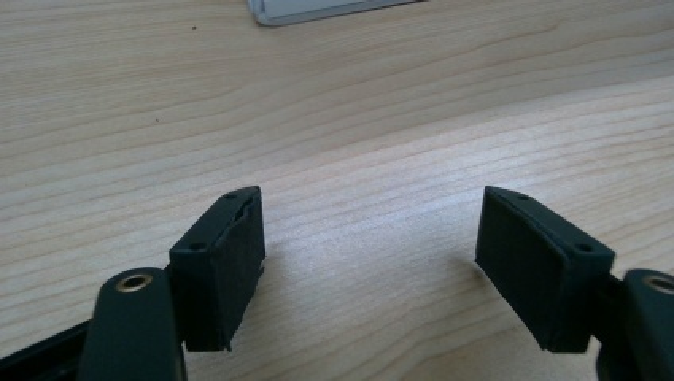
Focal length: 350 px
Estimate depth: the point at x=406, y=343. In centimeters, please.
10 cm.
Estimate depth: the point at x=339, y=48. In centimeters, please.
16 cm.
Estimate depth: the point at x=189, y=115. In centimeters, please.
14 cm.
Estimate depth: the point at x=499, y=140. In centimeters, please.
13 cm.
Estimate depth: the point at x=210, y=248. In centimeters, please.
6 cm.
